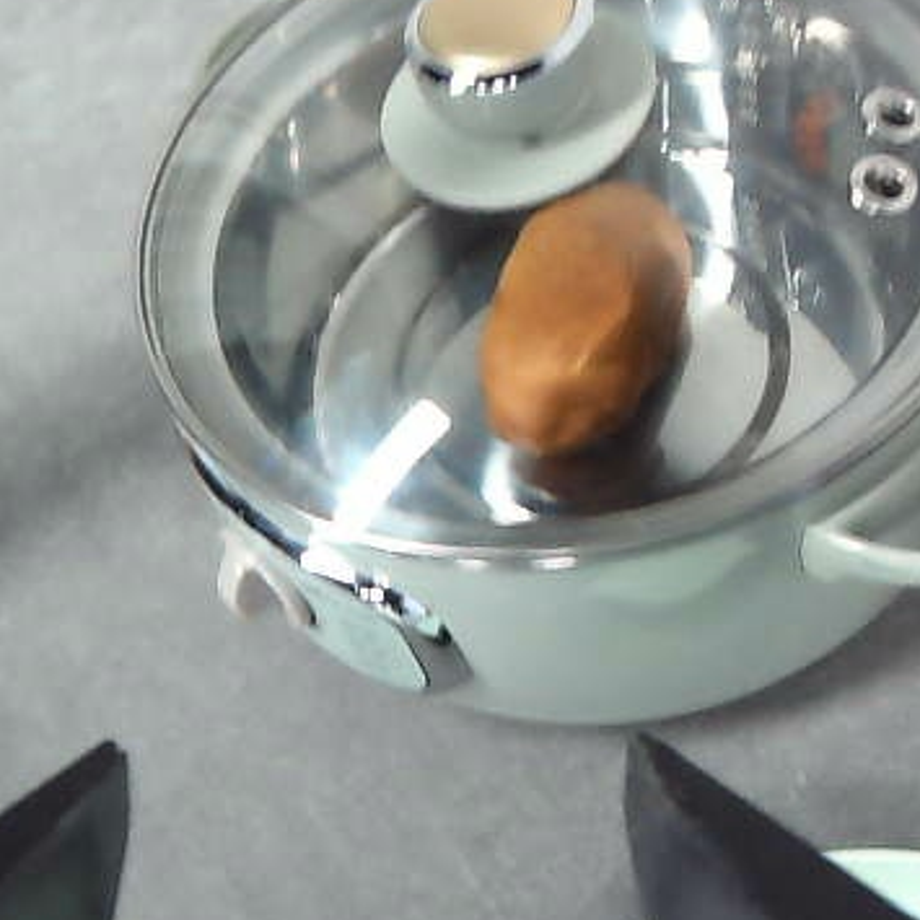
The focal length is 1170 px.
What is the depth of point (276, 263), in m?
0.401
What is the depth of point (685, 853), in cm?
10.4
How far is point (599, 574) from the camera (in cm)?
27.5
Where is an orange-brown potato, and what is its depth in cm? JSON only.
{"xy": [584, 320], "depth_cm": 34.3}
